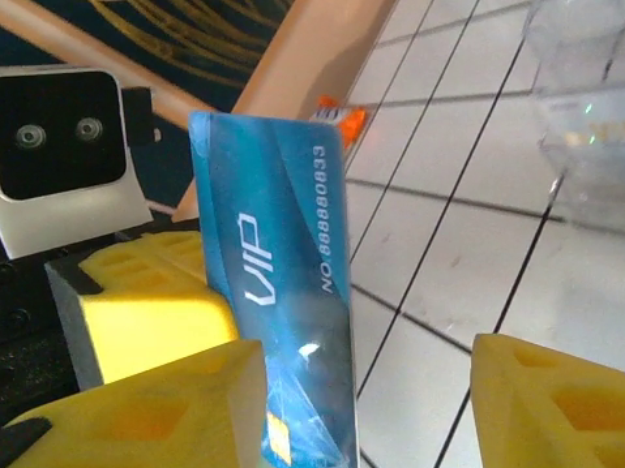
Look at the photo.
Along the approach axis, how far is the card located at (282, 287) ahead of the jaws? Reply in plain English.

In the gripper's forward direction, the gap from the tips to the card located at (282, 287) measures 0.6 inches.

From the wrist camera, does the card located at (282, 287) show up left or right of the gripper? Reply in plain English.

Relative to the gripper, the card located at (282, 287) is on the left.

